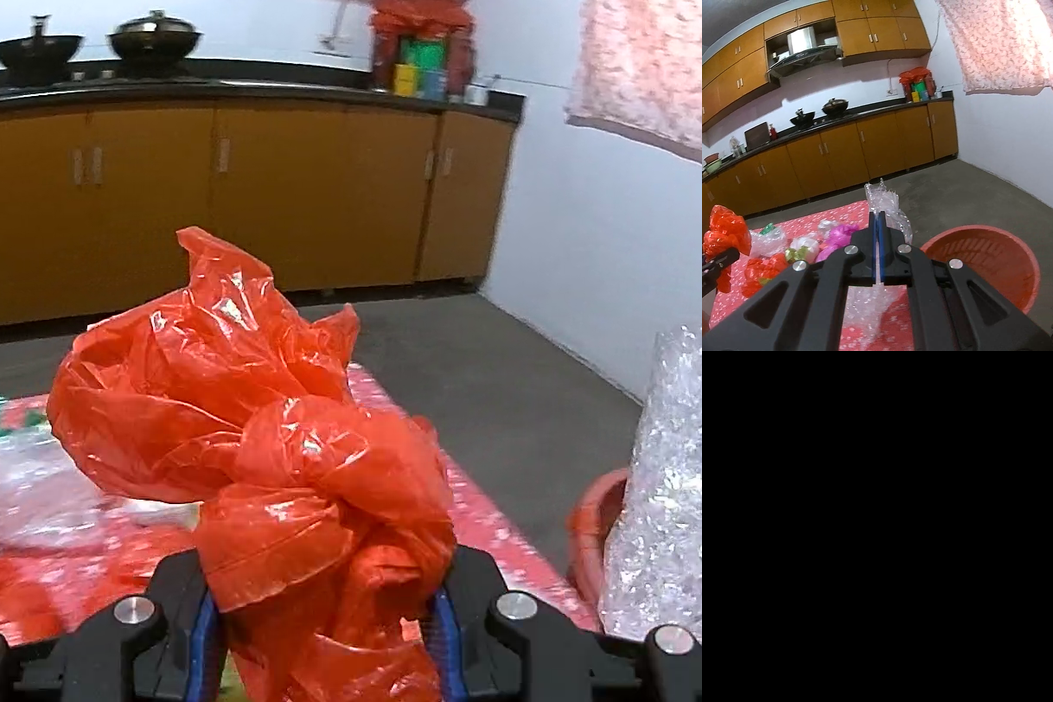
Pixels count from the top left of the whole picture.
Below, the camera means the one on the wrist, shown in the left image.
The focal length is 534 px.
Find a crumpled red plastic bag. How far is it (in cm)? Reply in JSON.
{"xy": [279, 470], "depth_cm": 8.4}
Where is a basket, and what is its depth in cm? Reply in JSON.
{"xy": [598, 504], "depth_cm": 38.6}
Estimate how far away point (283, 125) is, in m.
1.51
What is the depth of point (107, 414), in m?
0.10
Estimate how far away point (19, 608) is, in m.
0.21
